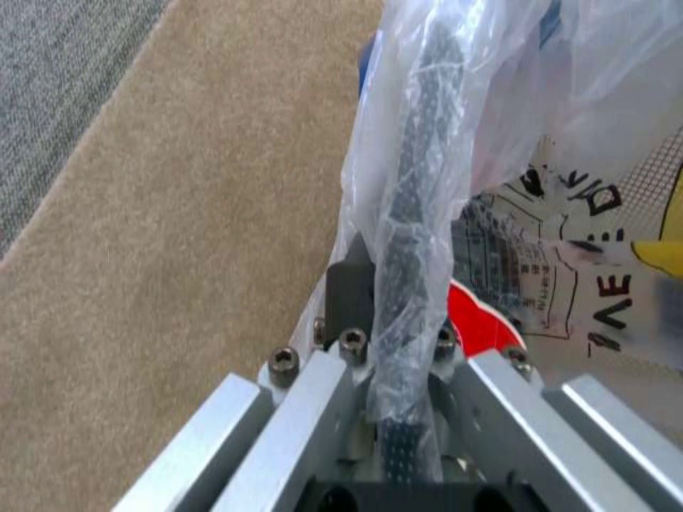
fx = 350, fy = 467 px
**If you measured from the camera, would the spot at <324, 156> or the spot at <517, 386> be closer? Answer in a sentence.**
The spot at <517, 386> is nearer the lens.

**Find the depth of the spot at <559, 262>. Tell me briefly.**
0.249 m or so.

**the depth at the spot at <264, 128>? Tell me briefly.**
Close to 0.396 m.

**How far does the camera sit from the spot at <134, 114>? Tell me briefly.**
Estimated at 0.373 m.

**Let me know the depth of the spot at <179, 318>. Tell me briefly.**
0.339 m, roughly.

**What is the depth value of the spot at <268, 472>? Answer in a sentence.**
Its depth is about 0.065 m.

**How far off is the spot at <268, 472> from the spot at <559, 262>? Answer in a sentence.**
My estimate is 0.254 m.

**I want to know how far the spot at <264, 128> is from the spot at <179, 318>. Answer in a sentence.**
My estimate is 0.181 m.

